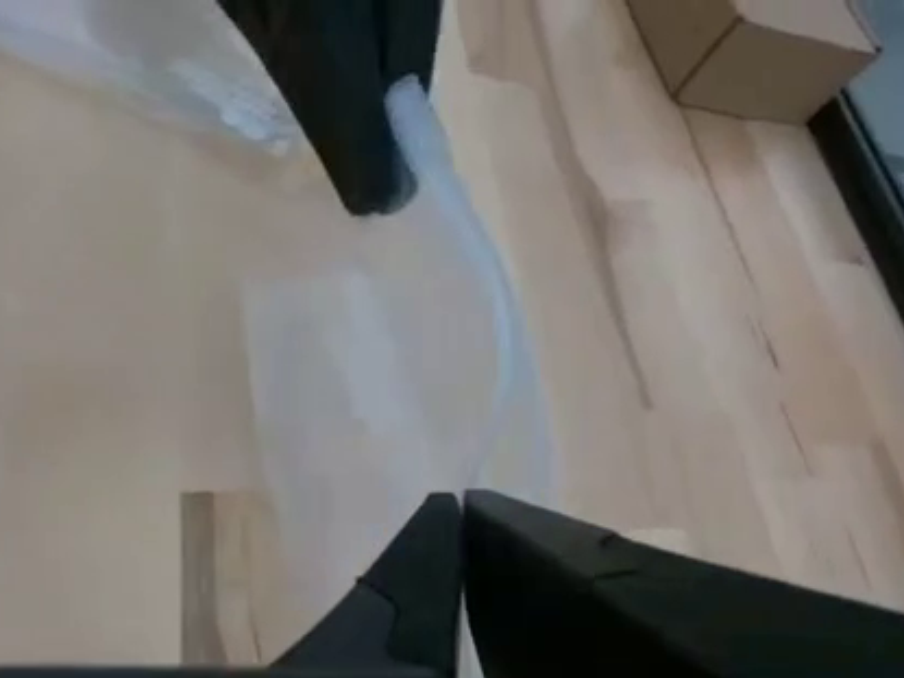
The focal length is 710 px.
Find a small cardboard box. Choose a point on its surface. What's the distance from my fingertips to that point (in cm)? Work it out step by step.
Where the fingertips would meet: pixel (459, 516), depth ≈ 10.9 cm
Small cardboard box: pixel (759, 57), depth ≈ 36.2 cm
Forward = object depth - fingertip depth = 36.2 - 10.9 = 25.3 cm
Right of the fingertips ≈ 18.0 cm
Down from the fingertips ≈ -19.4 cm
Distance = √(forward² + right² + down²) = √(25.3² + 18.0² + (-19.4)²) = 36.6 cm
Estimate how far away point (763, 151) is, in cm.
39.1
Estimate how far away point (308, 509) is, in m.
0.215
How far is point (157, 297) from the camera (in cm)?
22.9
